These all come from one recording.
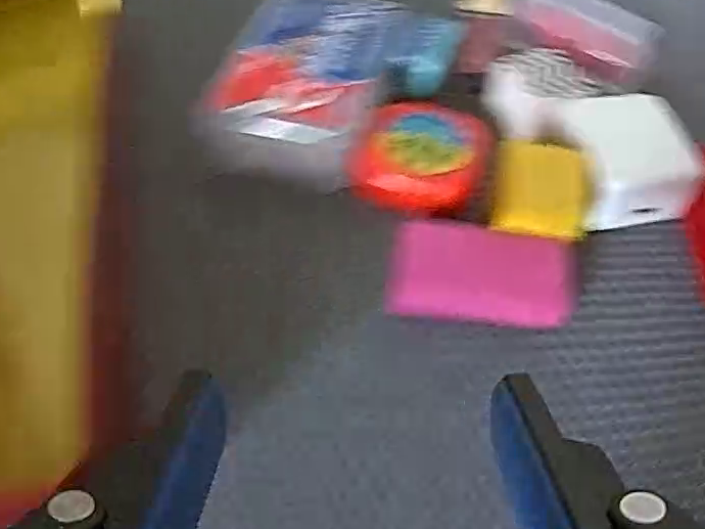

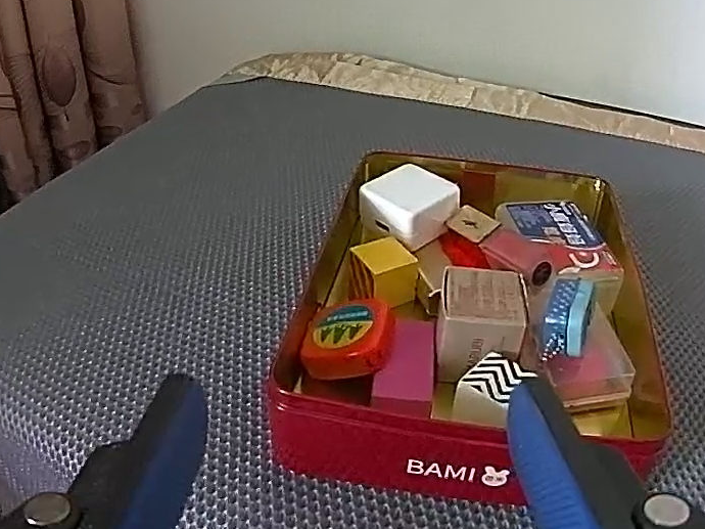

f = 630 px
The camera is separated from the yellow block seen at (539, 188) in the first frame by 240 mm.
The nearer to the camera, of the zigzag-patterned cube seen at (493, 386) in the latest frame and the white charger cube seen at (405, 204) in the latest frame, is the zigzag-patterned cube.
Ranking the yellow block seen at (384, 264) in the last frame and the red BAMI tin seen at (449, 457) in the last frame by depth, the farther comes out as the yellow block.
